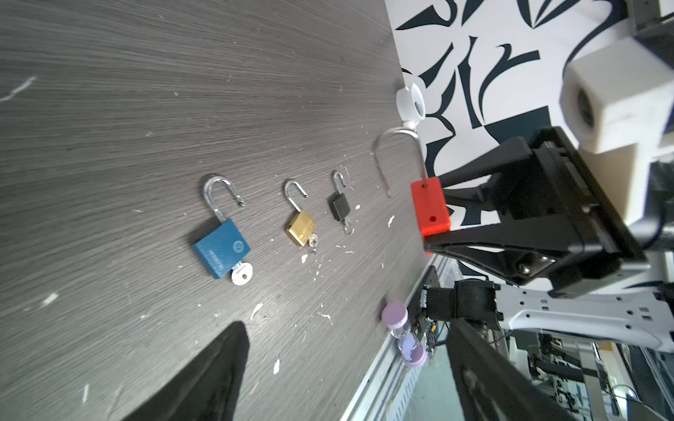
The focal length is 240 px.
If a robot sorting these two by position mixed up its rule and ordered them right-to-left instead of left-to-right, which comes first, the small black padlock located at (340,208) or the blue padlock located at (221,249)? the small black padlock
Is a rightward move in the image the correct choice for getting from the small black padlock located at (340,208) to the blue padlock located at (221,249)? no
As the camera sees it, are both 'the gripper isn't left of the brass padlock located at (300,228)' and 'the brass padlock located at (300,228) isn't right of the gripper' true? yes
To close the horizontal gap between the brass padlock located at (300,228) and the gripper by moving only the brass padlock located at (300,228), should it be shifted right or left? right
